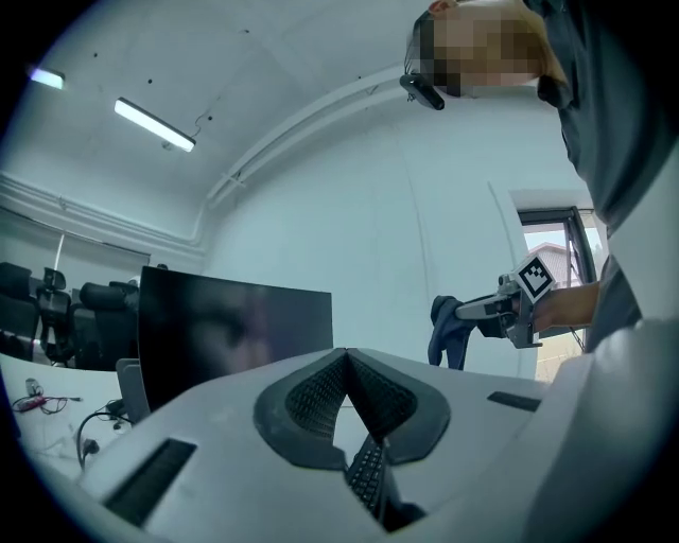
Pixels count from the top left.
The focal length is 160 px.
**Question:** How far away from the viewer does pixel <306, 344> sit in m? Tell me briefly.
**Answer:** Somewhere near 0.492 m.

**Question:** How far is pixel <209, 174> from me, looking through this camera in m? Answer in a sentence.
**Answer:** The camera is 2.010 m from pixel <209, 174>.

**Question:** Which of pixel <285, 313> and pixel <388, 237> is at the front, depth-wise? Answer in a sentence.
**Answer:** It looks like pixel <285, 313> is nearer.

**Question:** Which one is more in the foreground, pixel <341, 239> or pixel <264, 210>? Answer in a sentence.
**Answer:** Pixel <341, 239> is nearer.

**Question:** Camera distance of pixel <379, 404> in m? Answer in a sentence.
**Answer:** The camera is 0.071 m from pixel <379, 404>.

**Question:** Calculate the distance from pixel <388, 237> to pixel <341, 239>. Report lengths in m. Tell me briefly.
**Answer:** Best guess: 0.360 m.

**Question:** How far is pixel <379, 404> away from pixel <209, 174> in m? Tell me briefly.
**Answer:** approx 3.451 m

